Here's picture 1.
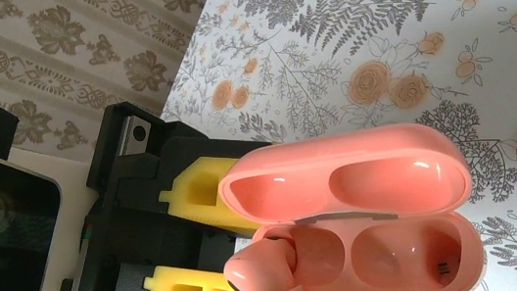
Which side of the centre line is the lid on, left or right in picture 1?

right

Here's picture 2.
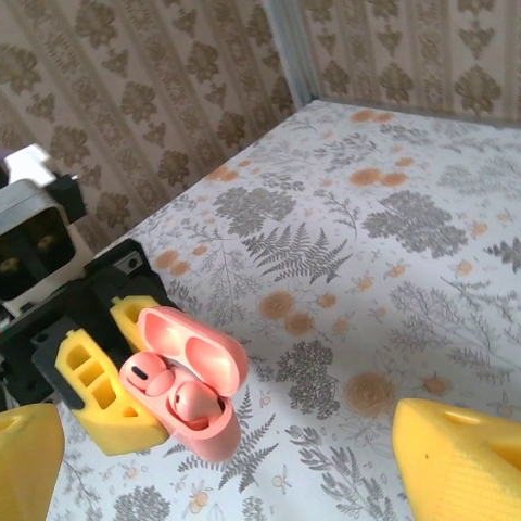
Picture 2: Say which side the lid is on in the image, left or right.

left

